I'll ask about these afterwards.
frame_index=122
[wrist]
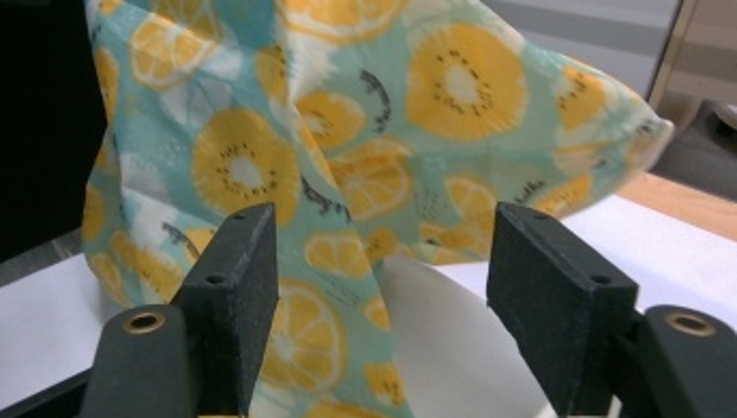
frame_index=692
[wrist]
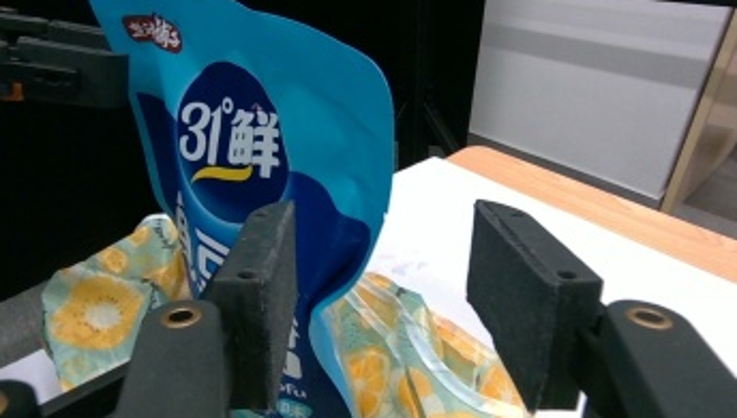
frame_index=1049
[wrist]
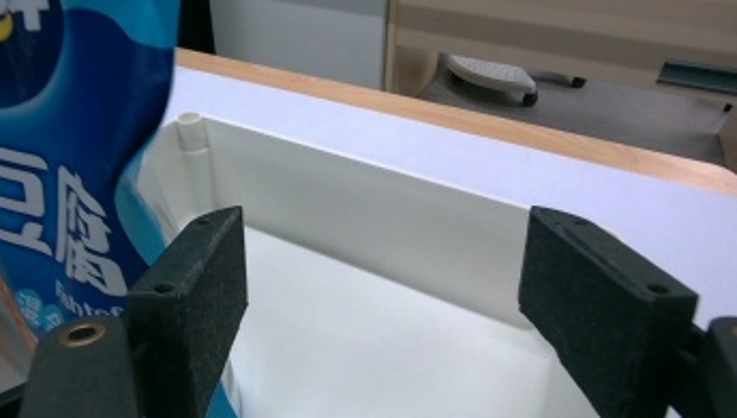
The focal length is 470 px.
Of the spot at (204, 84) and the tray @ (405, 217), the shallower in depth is the tray @ (405, 217).
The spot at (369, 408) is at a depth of 24.4 cm.
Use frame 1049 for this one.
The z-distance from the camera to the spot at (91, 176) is 12.8 cm.
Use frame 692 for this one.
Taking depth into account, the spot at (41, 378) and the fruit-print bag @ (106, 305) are 12.4 cm apart.
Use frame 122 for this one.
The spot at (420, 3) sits 14.8 cm from the camera.
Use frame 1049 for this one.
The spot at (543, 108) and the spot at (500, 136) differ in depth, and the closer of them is the spot at (500, 136).
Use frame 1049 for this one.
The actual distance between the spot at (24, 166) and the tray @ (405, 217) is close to 20.4 cm.
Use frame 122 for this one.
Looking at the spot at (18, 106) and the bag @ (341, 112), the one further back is the spot at (18, 106).
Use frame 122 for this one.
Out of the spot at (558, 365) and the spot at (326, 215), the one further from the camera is the spot at (326, 215).
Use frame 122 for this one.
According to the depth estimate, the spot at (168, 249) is 18.1 cm from the camera.
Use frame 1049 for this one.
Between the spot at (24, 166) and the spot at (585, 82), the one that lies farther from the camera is the spot at (585, 82).
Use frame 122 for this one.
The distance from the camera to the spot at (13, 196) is 109.0 cm.
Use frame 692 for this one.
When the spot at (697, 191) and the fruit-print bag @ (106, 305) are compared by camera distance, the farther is the spot at (697, 191).
